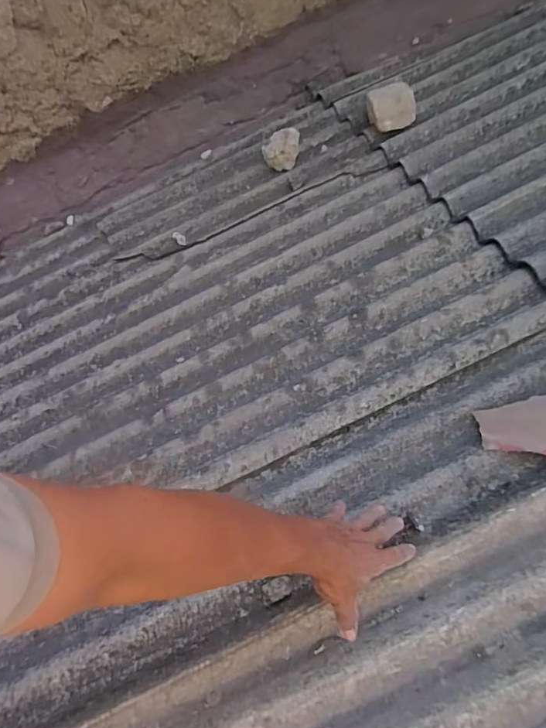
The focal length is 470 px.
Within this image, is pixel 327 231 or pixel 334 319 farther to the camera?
pixel 327 231

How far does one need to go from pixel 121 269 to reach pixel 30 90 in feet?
1.710

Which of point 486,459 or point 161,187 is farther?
point 161,187

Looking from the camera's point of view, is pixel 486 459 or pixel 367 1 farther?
pixel 367 1

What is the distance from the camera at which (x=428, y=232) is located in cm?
92.5

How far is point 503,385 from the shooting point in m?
0.701

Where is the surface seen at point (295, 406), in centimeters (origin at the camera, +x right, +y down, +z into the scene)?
(3.5, 6.7, 76.7)

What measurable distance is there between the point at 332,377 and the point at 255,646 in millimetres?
393

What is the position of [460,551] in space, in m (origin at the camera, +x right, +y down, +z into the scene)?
(0.229, 0.230, 0.601)

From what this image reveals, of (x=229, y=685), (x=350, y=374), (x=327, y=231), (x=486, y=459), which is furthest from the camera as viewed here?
(x=327, y=231)

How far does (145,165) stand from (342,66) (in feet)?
2.025

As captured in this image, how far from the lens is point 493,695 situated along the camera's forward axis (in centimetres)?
51.1

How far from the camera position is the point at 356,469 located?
2.255ft

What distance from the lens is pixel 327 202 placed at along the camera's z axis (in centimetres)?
103.9

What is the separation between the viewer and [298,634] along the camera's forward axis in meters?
0.591

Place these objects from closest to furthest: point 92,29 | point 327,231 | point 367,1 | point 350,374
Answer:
point 350,374
point 327,231
point 92,29
point 367,1

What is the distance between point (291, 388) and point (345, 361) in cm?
10.0

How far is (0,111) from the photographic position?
113.0 cm

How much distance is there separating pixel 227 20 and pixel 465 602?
1393mm

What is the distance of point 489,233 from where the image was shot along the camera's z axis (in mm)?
883

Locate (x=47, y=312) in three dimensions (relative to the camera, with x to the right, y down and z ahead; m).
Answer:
(-0.522, -0.119, 1.067)

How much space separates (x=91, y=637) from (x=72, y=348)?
22.06 inches

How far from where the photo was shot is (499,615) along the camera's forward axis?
0.554 metres
